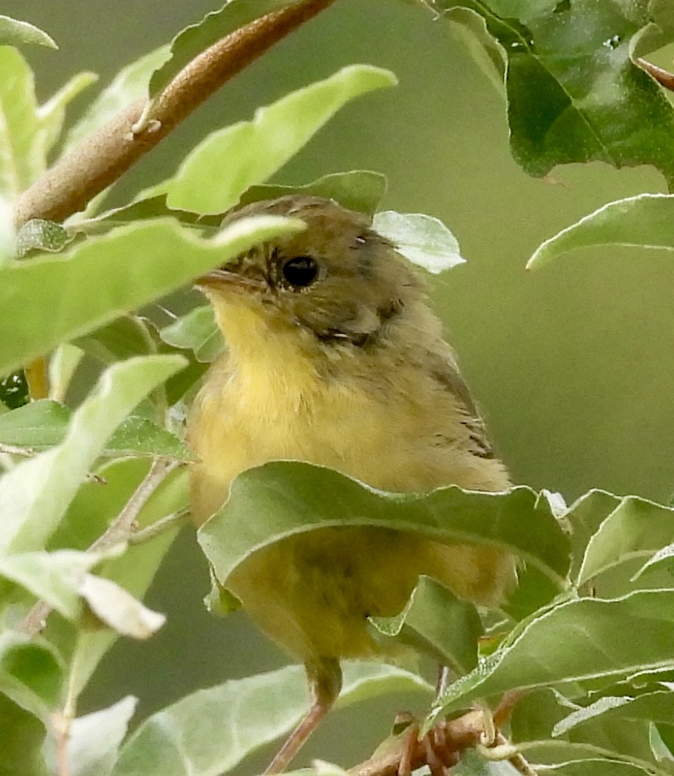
sensor-to-spot at pixel (x=469, y=517) distance (centimeters)	29
the spot at pixel (x=233, y=428) range from camera (centimeters)	36
depth to the thin twig at (x=109, y=536) (centimeters)	33
lens-to-green leaf at (x=363, y=505) distance (centimeters)	29
